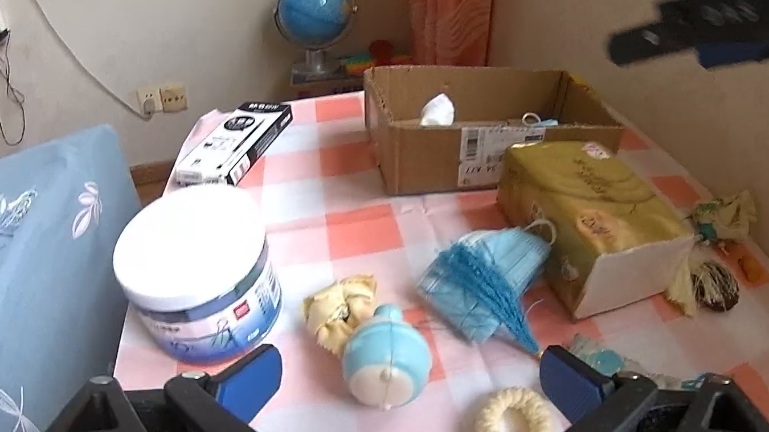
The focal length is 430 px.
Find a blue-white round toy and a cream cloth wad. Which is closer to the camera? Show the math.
Blue-white round toy: pixel (385, 369), depth ≈ 19.6 cm
Cream cloth wad: pixel (338, 307), depth ≈ 24.6 cm
Depths: 19.6 < 24.6
Answer: blue-white round toy
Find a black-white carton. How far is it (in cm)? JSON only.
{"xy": [233, 144], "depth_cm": 39.5}
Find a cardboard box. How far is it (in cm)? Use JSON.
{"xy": [417, 152], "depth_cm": 33.0}
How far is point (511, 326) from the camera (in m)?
0.24
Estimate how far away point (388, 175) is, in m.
0.35
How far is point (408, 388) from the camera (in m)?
0.20
